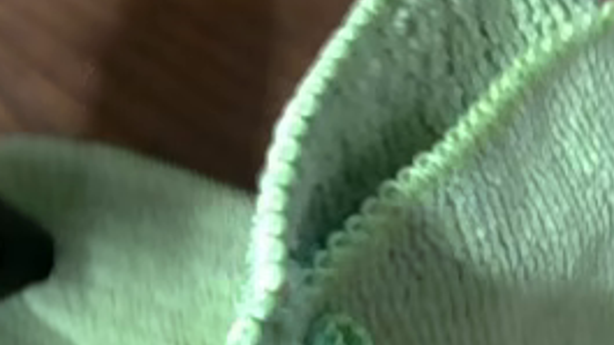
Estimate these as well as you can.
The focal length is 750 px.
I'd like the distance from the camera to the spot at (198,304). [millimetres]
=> Roughly 208 millimetres.
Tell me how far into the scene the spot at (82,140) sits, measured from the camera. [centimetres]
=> Maybe 26 centimetres.
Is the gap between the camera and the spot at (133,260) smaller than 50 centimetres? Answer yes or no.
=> yes
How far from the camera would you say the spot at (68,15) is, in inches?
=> Its depth is about 12 inches.
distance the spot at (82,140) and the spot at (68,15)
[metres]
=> Just about 0.06 metres.
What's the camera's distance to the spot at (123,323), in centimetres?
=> The spot at (123,323) sits about 21 centimetres away.
